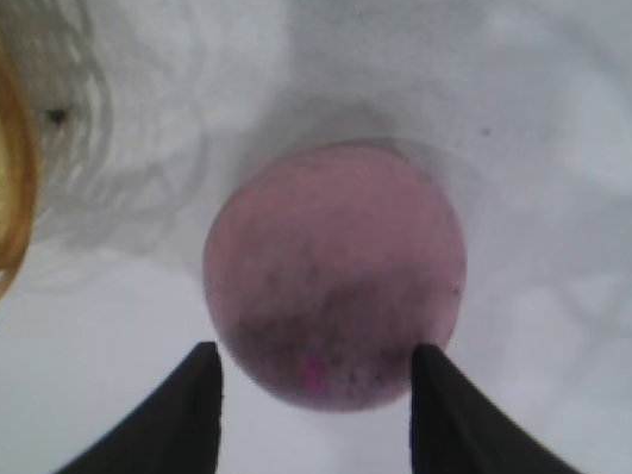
Camera distance of the spot at (49, 31)?
=> About 14.1 centimetres
quick q: the spot at (63, 119) under 8 centimetres from the cam?
=> No
Would the spot at (113, 29) be more than 30 centimetres from the camera in this shot?
=> No
Work out how far the spot at (420, 436) is from the camera's viewpoint.
=> About 11.3 centimetres
How far is the spot at (335, 440) from me, looking through this camera?
=> About 19.2 centimetres
Camera-to-spot at (64, 176) range?
=> About 15.8 centimetres
